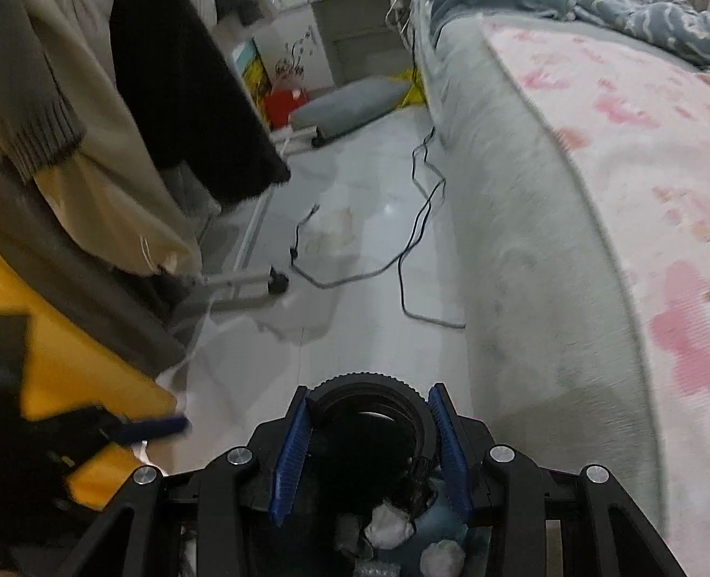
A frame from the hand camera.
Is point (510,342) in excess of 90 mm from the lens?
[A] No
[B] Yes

B

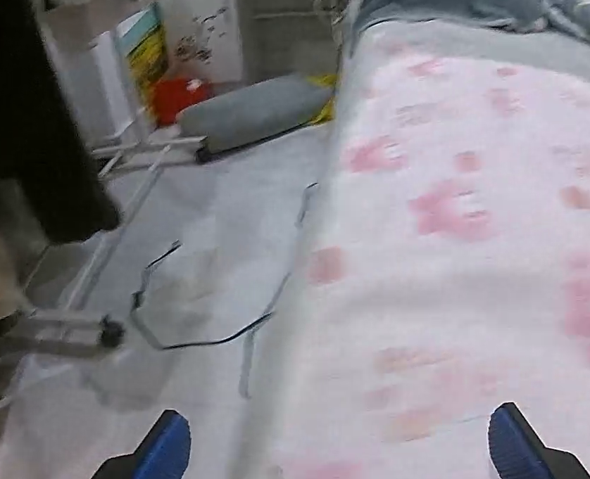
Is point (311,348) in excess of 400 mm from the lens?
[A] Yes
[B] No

B

